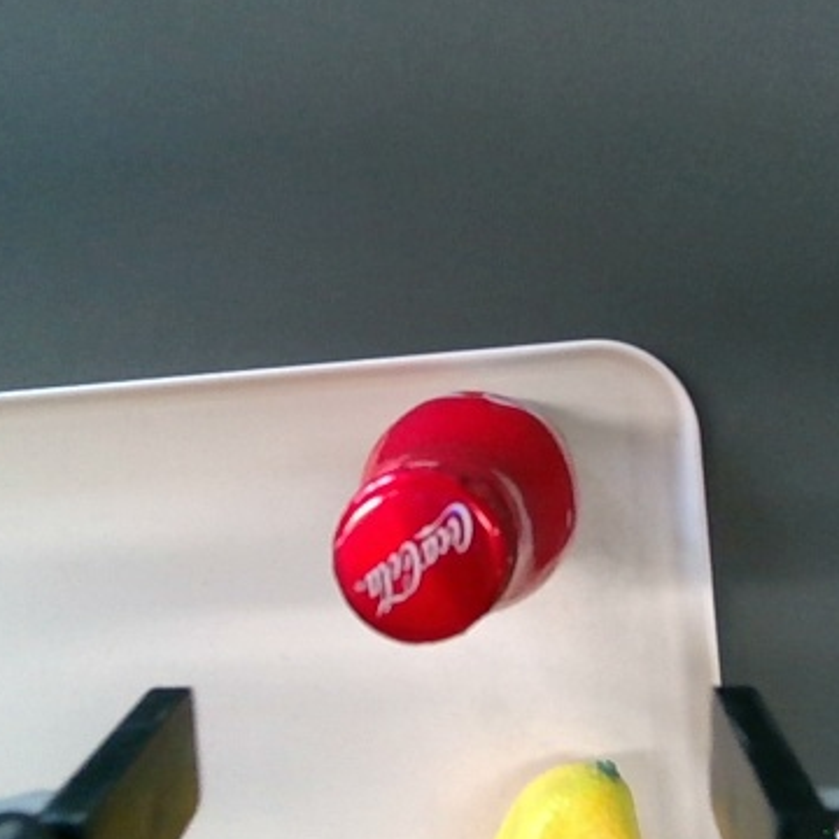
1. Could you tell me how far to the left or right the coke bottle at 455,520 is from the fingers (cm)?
right: 0.3 centimeters
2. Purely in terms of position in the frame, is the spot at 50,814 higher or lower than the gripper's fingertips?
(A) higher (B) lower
(B)
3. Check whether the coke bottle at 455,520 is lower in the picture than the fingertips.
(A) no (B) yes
(A)
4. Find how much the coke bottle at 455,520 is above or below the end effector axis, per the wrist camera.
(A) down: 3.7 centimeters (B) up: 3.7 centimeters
(B)
